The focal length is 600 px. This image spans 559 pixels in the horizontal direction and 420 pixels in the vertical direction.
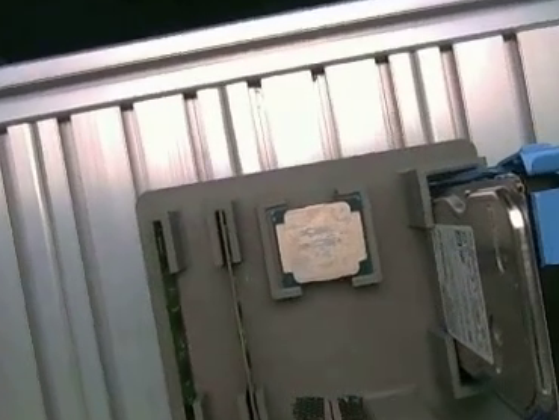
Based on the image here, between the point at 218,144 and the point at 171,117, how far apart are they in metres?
0.03

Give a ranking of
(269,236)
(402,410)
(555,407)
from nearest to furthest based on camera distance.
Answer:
1. (555,407)
2. (402,410)
3. (269,236)

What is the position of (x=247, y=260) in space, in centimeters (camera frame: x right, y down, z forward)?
(-1.9, 3.0, 35.2)

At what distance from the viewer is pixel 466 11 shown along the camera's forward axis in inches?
14.34

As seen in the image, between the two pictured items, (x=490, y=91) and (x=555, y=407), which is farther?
(x=490, y=91)

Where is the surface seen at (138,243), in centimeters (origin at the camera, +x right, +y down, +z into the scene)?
(-8.6, 2.1, 36.1)

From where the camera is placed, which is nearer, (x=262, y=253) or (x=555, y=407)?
(x=555, y=407)

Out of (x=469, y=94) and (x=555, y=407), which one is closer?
(x=555, y=407)

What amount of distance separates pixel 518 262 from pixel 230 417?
0.21 m

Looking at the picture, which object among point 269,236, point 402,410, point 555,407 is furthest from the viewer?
point 269,236

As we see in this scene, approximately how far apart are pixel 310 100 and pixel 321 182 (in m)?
0.05

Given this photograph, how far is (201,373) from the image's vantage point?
0.35m

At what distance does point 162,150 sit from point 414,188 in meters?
0.15

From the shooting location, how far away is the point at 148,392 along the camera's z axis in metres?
0.36

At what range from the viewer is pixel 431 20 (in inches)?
14.31

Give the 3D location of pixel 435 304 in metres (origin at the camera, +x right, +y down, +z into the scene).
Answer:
(0.092, 0.055, 0.348)

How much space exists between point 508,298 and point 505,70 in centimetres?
18.5

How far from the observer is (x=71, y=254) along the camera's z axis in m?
0.36

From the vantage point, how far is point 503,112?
1.185 feet

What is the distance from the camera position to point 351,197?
0.34m

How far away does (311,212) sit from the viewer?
13.40 inches

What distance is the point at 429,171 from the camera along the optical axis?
31.7cm

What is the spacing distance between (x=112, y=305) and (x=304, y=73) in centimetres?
18.4
